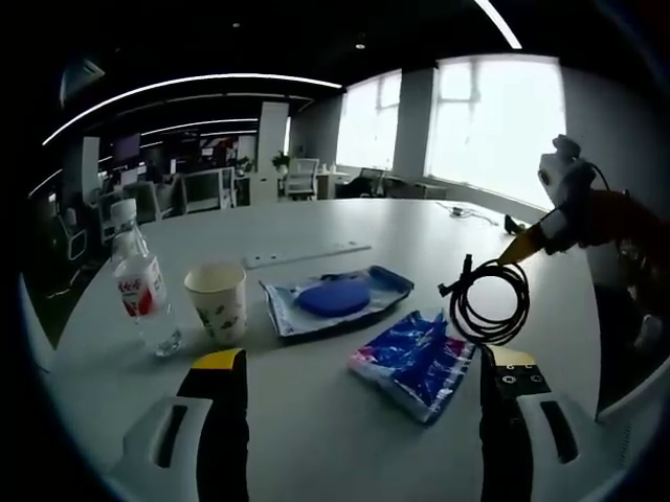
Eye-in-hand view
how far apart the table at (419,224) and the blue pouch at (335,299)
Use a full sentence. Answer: From the table at (419,224) to the blue pouch at (335,299) it is 0.6 m.
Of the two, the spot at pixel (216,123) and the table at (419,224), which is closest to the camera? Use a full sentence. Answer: Of the spot at pixel (216,123) and the table at (419,224), the camera is closer to the table at (419,224).
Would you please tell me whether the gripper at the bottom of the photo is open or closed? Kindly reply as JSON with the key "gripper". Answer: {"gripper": "open"}
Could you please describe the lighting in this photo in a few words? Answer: Dim room with bright windows
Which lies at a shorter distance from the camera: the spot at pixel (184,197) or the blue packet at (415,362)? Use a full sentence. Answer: Comparing the spot at pixel (184,197) and the blue packet at (415,362), the smaller distance from the camera belongs to the blue packet at (415,362).
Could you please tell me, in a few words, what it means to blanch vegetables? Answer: Boil briefly, then chill quickly
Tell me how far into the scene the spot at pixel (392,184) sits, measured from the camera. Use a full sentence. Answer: In camera coordinates, the spot at pixel (392,184) has a depth of 2.7 m.
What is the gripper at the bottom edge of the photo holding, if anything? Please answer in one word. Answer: Nothing
